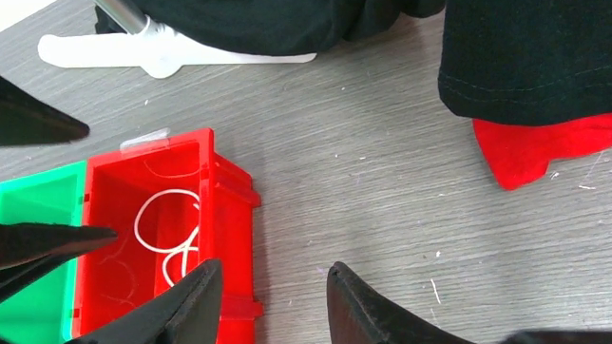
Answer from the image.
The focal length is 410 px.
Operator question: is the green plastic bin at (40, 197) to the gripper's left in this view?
Yes.

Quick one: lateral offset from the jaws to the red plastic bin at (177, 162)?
Left 7.7cm.

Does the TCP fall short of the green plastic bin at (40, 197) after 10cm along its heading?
Yes.

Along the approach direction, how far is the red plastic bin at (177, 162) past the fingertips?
15.9cm.

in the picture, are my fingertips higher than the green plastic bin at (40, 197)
No.

